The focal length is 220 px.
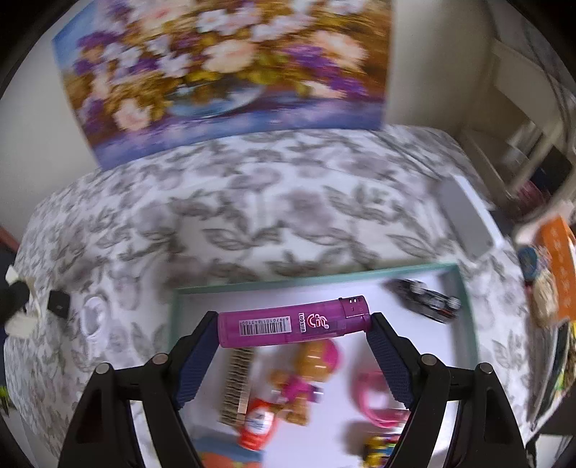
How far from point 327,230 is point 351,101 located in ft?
0.752

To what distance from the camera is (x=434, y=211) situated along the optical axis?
0.824ft

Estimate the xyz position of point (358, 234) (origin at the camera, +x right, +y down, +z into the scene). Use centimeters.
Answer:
(7.4, -2.2, 24.1)

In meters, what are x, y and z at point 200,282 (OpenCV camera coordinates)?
(-0.098, 0.031, 0.222)

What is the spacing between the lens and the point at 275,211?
0.844 feet

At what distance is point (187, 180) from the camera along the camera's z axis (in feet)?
0.956

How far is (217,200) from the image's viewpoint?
10.57 inches

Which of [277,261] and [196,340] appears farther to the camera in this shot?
[277,261]

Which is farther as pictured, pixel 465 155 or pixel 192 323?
pixel 465 155

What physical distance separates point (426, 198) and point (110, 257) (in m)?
0.460

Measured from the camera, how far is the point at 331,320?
10.7 centimetres

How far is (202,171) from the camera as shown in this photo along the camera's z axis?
297 mm

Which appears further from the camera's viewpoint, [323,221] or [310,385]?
[323,221]

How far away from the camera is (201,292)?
197mm

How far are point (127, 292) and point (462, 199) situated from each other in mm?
441

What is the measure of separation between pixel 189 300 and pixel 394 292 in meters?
0.213

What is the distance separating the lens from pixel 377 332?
10.0cm
